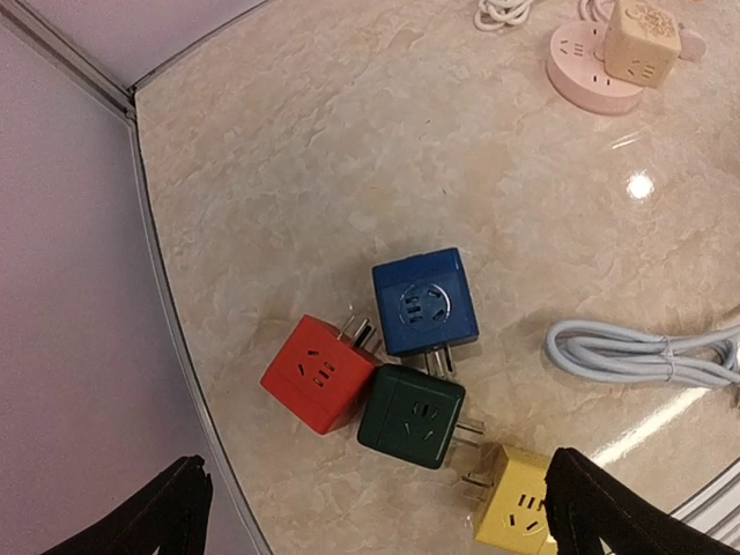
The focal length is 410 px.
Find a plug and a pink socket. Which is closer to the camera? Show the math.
Plug: at (322, 369), depth ≈ 25.8 cm
Pink socket: at (579, 78), depth ≈ 29.7 cm
Compare the depths: 25.8 < 29.7
Answer: plug
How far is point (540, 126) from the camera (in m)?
0.325
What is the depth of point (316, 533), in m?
0.289
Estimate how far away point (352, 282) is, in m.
0.331
